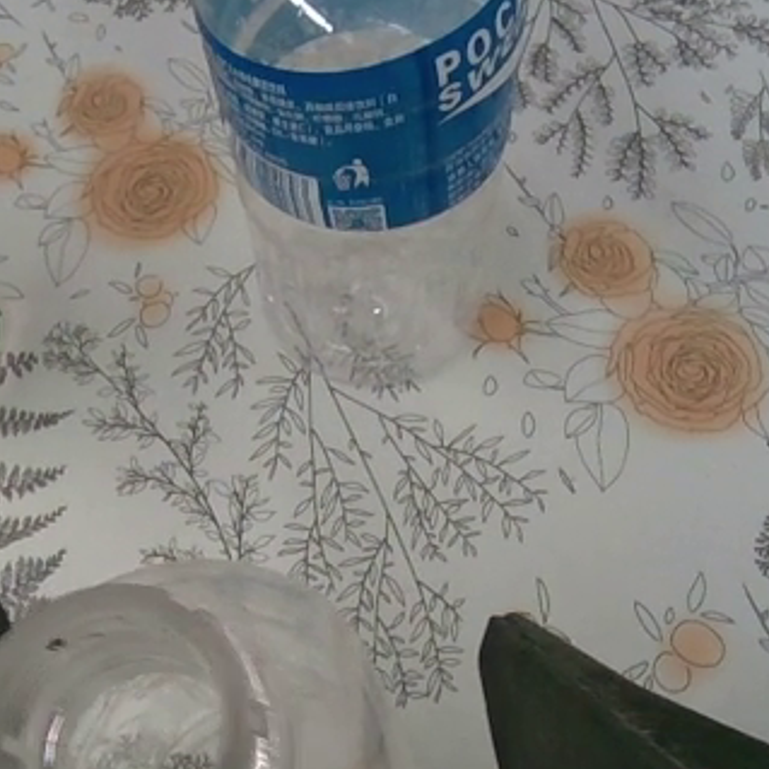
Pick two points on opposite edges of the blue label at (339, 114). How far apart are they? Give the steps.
Physical size ≈ 5.5 cm
Edges: (238, 140), (514, 71)
Apparent size = √((514 - 238)² + (140 - 71)²) = 284 px
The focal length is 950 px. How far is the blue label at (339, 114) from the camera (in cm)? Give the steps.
Depth = focal length × physical size / apparent size = 950 × 5.5 / 284 = 18.4 cm
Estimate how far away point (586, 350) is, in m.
0.266
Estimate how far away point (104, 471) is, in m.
0.271
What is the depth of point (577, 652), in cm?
12.5
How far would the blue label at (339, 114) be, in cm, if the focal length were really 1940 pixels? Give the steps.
Depth = focal length × physical size / apparent size = 1940 × 5.5 / 284 = 37.6 cm
